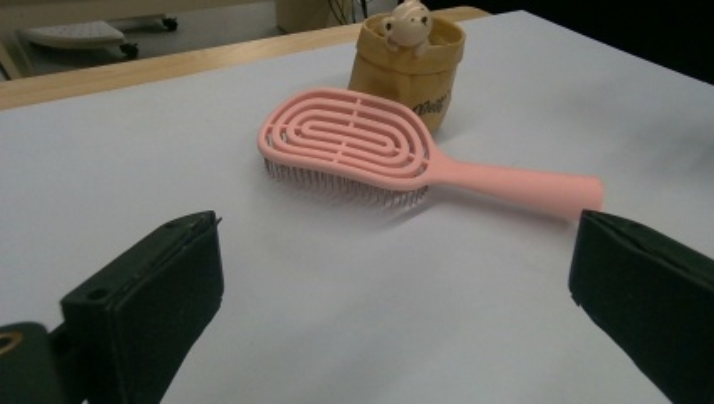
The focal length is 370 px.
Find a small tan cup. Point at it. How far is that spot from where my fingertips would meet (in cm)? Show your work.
Where the fingertips would meet: pixel (388, 226), depth ≈ 11.4 cm
Small tan cup: pixel (399, 76), depth ≈ 24.6 cm
Ahead = object depth - fingertip depth = 24.6 - 11.4 = 13.2 cm
Right of the fingertips ≈ 1.9 cm
Down from the fingertips ≈ -9.2 cm
Straight-line distance = sqrt(ahead^2 + right^2 + down^2) = sqrt(13.2^2 + 1.9^2 + (-9.2)^2) = 16.2 cm
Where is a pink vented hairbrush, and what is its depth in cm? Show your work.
Position in the image: (342, 138)
Edges: (267, 122), (601, 203)
Span in pixels = sqrt((601 - 267)^2 + (203 - 122)^2) = 344 px
True span ≈ 21.7 cm
Depth = focal length * true span / span in pixels = 370 * 21.7 / 344 = 23.3 cm
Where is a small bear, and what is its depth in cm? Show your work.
Position in the image: (408, 22)
Edges: (383, 27), (431, 27)
Span in pixels = 431 - 383 = 48 px
True span ≈ 3.0 cm
Depth = focal length * true span / span in pixels = 370 * 3.0 / 48 = 23.1 cm
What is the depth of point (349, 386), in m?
0.158
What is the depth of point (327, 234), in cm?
21.7
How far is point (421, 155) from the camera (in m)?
0.236
